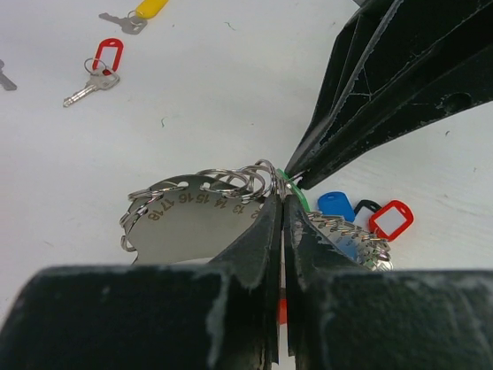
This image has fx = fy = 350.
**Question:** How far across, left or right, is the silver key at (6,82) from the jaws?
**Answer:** 25.1 centimeters to the left.

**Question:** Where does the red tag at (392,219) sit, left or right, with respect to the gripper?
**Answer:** Right.

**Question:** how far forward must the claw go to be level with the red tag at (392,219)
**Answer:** 4.7 centimeters.

